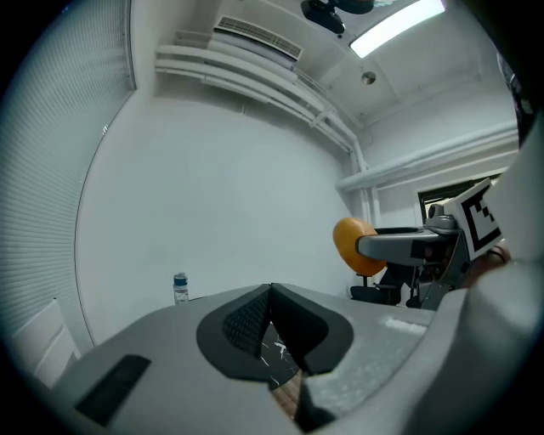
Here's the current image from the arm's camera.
Is pixel <177, 291> less than 0.3 meters out from the lens? Return JSON.
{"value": false}
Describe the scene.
A wide-angle view shows a room with plain white walls, pipes high up and a bright ceiling light. A clear bottle stands at the back on the left, and on the right a grey robot gripper is by a rounded orange-yellow object. Dark gripper parts are in the foreground, and a black-and-white marker is on the right.
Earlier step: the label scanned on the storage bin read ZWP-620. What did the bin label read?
ZWP-620
Tell me how far into the scene pixel <342, 210> sits, measured from the camera. In meters, please. Return JSON.
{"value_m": 2.07}
Of the two, pixel <186, 176> and the orange-yellow potato-like food @ <345, 238>, which one is farther back? Return JSON.
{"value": "pixel <186, 176>"}
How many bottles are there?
One bottle.
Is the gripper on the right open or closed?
It looks at least partly closed, with its grey jaw against a rounded object.
